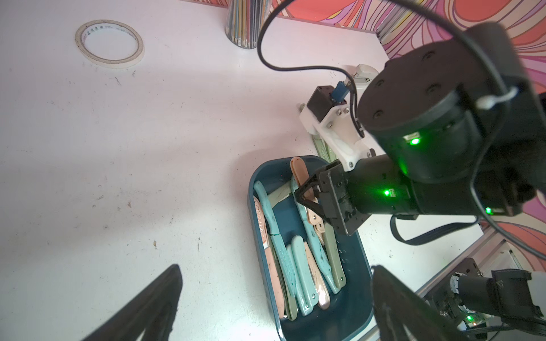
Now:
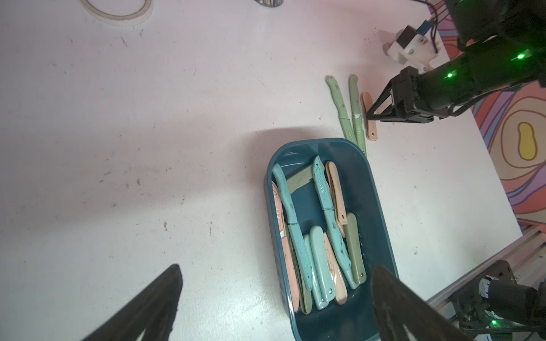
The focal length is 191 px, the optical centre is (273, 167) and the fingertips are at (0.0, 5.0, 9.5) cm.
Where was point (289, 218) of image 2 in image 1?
[272, 229]
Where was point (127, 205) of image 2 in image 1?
[118, 226]
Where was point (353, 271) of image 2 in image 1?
[333, 275]
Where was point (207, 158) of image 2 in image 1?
[194, 179]
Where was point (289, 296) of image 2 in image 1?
[274, 303]
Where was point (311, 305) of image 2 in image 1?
[296, 311]
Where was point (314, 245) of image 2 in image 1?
[296, 254]
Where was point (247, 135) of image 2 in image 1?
[230, 157]
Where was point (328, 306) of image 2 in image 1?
[313, 311]
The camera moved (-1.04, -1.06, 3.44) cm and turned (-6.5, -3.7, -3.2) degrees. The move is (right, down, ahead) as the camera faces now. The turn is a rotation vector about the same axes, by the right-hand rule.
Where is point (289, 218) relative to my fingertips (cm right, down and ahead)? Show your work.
Match in image 1: (272, 229)
Lens distortion: small
With the camera's turn undone = (272, 229) rotated by (6.5, 3.7, 3.2) degrees = (281, 206)
Parallax in y = 206 − 218 = -12 px
Pixels from centre = 206 − 167 = 39 px
Depth = (focal length × move down − pixels from centre × move ahead) ÷ parallax = (191 × (-1.06) − 39 × 3.44) ÷ (-12) = (-202.46 − 134.16) ÷ (-12) = -336.62 ÷ (-12) = 28.1 cm
Right of the camera ≈ 2.3 cm
Down from the camera ≈ 7.0 cm
From the fingertips = (right, down, depth) − fingertips = (2.3, 7.0, 28.1) − (0.0, 5.0, 9.5) = (2.3, 2.0, 18.6) cm
Between the fingers? no
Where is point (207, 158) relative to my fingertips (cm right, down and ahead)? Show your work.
Match in image 1: (194, 179)
Lens distortion: small
With the camera's turn undone = (194, 179) rotated by (6.5, 3.7, 3.2) degrees = (208, 153)
Parallax in y = 153 − 158 = -5 px, too small to triangulate
Estimated depth ≈ 27.6 cm
Right of the camera = (x − centre x) × depth ÷ focal length = (207 − 273) × 27.6 ÷ 191 = -9.5 cm
Down from the camera = (y − centre y) × depth ÷ focal length = (158 − 167) × 27.6 ÷ 191 = -1.3 cm
From the fingertips = (right, down, depth) − fingertips = (-9.5, -1.3, 27.6) − (0.0, 5.0, 9.5) = (-9.5, -6.3, 18.1) cm
Between the fingers? no
